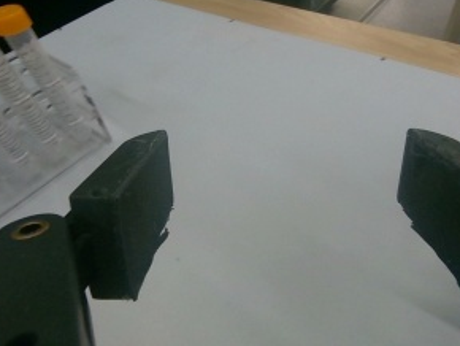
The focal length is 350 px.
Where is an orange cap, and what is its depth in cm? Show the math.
Location: (8, 18)
Edges: (2, 7), (16, 34)
Apparent size = √((16 - 2)² + (34 - 7)²) = 30 px
Actual size ≈ 1.9 cm
Distance from the camera = focal length × actual size / apparent size = 350 × 1.9 / 30 = 22.2 cm
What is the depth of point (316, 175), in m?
0.262
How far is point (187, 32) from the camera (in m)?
0.428
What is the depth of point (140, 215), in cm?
8.0
